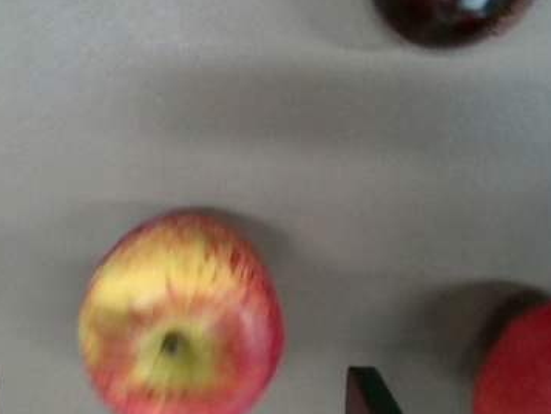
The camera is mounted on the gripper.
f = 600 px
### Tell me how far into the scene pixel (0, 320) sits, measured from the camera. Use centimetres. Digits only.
25.7

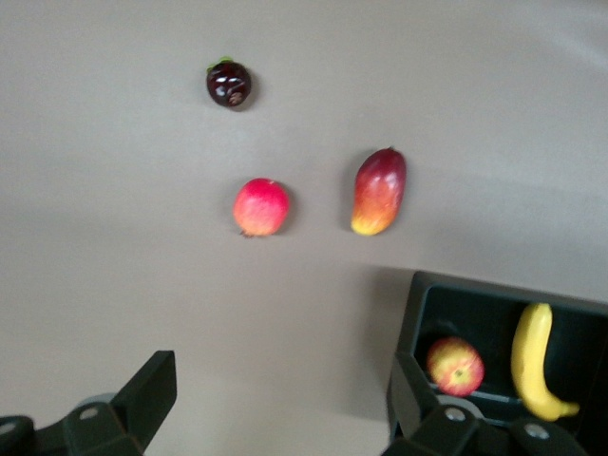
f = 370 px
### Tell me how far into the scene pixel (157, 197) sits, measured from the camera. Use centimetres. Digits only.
56.3

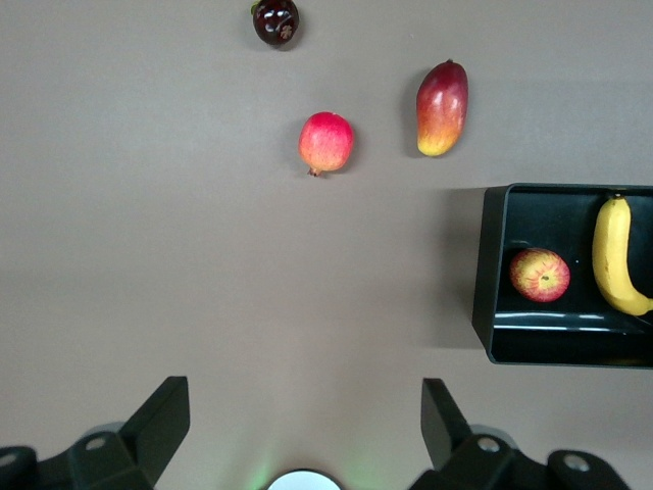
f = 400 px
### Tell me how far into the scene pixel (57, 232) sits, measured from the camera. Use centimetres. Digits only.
62.5

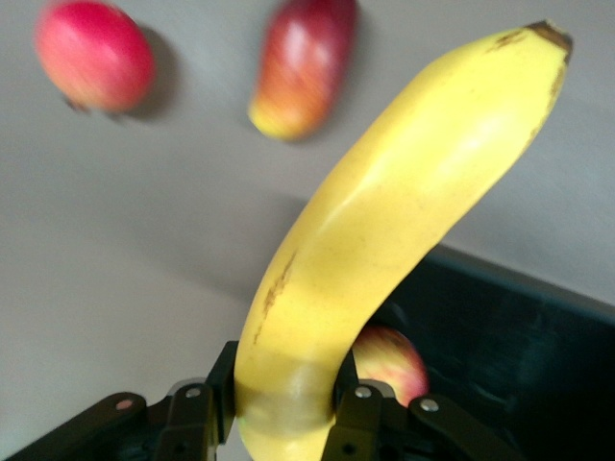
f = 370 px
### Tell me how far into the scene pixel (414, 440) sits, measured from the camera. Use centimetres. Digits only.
10.4

